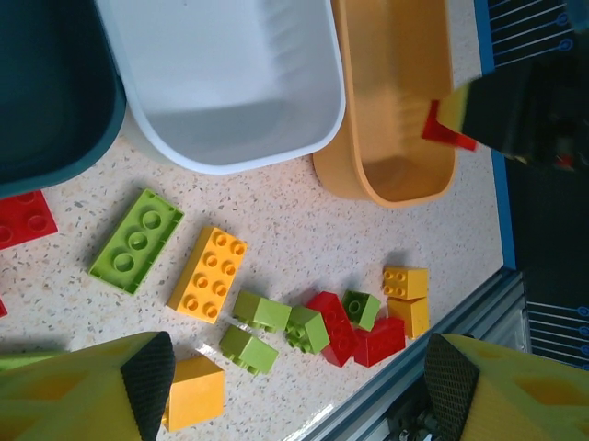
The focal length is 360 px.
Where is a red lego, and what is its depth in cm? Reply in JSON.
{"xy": [342, 344], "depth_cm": 33.4}
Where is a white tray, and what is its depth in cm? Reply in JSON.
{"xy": [234, 82], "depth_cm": 28.3}
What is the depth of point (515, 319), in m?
0.635
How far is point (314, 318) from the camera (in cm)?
29.9
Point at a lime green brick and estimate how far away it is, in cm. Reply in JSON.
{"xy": [307, 334], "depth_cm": 29.6}
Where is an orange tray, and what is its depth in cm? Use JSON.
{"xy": [379, 161], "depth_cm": 39.3}
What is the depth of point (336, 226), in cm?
35.8
